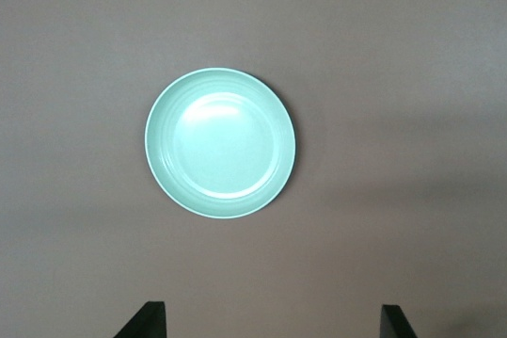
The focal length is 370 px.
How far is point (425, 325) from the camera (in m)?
0.567
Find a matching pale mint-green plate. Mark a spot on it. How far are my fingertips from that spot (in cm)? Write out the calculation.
Where the fingertips would meet: at (274, 322), depth ≈ 16.4 cm
Matching pale mint-green plate: at (220, 133), depth ≈ 49.6 cm
Ahead = object depth - fingertip depth = 49.6 - 16.4 = 33.2 cm
Right of the fingertips ≈ -9.4 cm
Down from the fingertips ≈ -13.2 cm
Distance = √(ahead² + right² + down²) = √(33.2² + (-9.4)² + (-13.2)²) = 36.9 cm
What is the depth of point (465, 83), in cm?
48.0
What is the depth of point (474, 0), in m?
0.457
